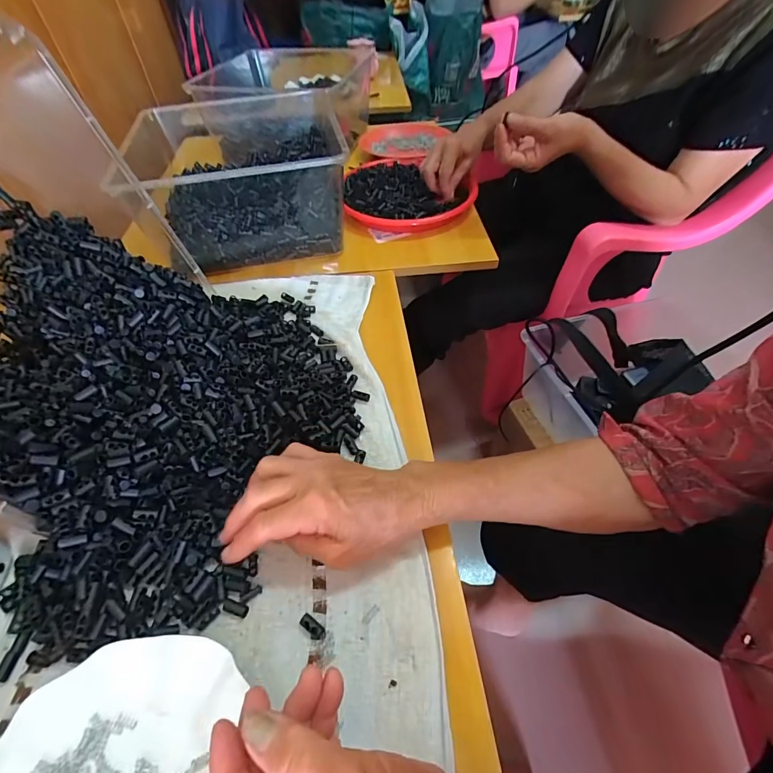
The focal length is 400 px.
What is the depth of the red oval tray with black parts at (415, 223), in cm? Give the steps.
Opposite edges: (344, 178), (478, 193)
Actual size: about 24.1 cm
Apparent size = sqrt((478 - 344)^2 + (193 - 178)^2) = 135 px
Distance from the camera = focal length * actual size / apparent size = 400 * 24.1 / 135 = 71.4 cm
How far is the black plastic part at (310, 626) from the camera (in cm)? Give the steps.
Opposite edges: (301, 616), (324, 639)
Actual size: about 2.4 cm
Apparent size = sqrt((324 - 301)^2 + (639 - 616)^2) = 33 px
Distance from the camera = focal length * actual size / apparent size = 400 * 2.4 / 33 = 29.1 cm
